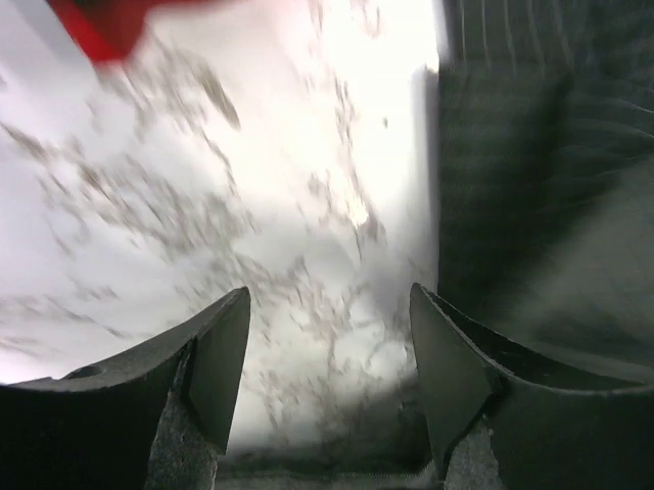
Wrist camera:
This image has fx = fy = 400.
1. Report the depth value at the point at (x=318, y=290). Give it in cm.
17cm.
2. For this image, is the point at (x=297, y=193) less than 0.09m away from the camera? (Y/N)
N.
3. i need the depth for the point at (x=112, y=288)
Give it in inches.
5in.
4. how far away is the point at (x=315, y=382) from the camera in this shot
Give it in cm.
18cm.
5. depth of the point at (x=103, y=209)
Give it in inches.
5in.
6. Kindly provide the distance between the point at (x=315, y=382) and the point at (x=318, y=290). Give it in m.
0.05m.
